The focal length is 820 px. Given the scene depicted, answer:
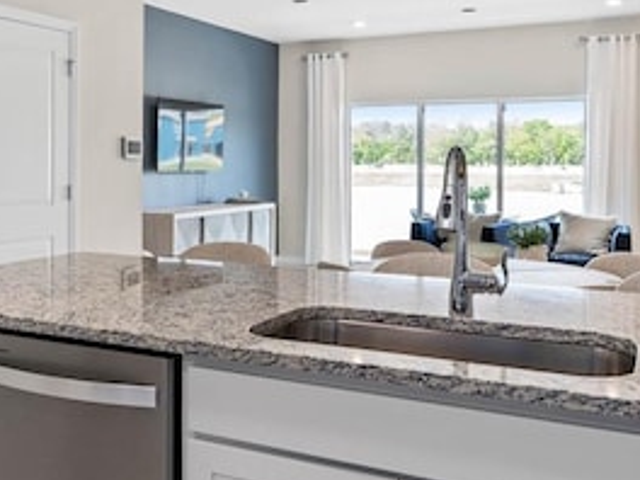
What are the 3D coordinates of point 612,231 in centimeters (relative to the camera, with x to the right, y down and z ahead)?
(242, -10, 727)

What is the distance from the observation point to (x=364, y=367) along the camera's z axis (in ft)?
4.75

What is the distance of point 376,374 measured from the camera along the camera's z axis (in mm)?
1447

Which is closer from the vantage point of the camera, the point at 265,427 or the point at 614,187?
the point at 265,427

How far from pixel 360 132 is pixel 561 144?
2065 millimetres

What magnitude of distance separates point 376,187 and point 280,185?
1.10m

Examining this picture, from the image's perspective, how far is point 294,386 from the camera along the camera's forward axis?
5.02 feet

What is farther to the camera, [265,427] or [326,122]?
[326,122]

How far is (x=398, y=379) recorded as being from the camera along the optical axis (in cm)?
144

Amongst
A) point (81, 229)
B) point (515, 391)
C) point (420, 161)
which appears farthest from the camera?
point (420, 161)

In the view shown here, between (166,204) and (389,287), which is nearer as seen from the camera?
(389,287)

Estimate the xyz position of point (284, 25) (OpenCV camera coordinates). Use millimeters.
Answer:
(-353, -2104, 7852)

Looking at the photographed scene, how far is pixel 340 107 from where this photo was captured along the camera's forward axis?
888 centimetres

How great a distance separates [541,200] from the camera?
8.32 meters

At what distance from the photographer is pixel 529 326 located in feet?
5.96

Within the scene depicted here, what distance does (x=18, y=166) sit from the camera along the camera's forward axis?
13.3ft

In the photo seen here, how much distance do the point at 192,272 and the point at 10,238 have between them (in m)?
2.02

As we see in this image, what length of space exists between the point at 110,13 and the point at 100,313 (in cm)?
337

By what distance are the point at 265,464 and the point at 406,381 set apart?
0.33 m

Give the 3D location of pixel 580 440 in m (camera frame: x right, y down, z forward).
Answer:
(0.39, 0.30, 1.35)

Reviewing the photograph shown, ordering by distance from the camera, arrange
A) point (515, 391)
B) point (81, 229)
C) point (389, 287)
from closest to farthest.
1. point (515, 391)
2. point (389, 287)
3. point (81, 229)

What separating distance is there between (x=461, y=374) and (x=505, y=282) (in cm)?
69

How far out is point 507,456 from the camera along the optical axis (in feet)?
4.58
